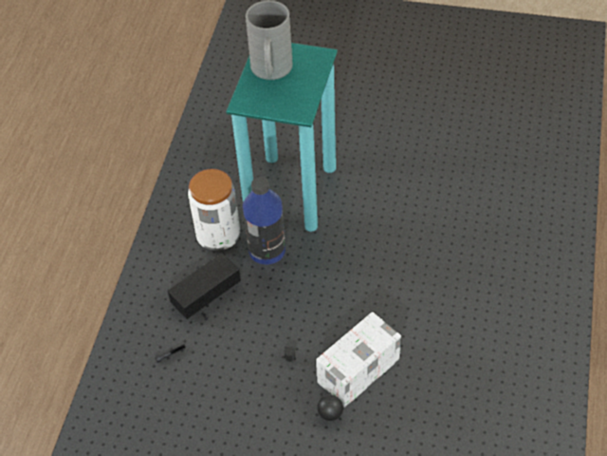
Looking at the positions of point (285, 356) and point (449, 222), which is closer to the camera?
point (285, 356)

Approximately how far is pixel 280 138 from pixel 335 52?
1.072 ft

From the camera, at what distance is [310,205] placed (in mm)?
1903

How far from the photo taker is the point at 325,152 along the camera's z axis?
6.583 ft

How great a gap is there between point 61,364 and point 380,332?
1222 millimetres

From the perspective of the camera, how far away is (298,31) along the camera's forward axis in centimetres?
230.4

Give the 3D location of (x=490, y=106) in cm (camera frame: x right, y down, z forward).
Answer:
(38.2, -24.7, 214.2)

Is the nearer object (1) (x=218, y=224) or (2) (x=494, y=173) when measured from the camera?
(1) (x=218, y=224)

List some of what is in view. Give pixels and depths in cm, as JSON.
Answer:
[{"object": "block", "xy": [204, 285], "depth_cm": 184.8}, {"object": "mug", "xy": [269, 42], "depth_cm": 170.9}]

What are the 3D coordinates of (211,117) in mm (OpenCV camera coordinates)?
(-188, -227, 2153)

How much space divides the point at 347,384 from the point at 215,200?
40.1 cm

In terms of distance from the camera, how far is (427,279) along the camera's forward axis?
188.4 centimetres

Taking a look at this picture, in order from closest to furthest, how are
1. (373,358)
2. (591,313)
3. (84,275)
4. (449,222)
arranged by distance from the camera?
1. (373,358)
2. (591,313)
3. (449,222)
4. (84,275)

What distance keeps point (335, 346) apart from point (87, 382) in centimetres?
42.9

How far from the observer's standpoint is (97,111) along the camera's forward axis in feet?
10.607

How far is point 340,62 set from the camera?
223.9 centimetres

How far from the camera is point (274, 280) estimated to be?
1.896 meters

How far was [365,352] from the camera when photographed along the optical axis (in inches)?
67.24
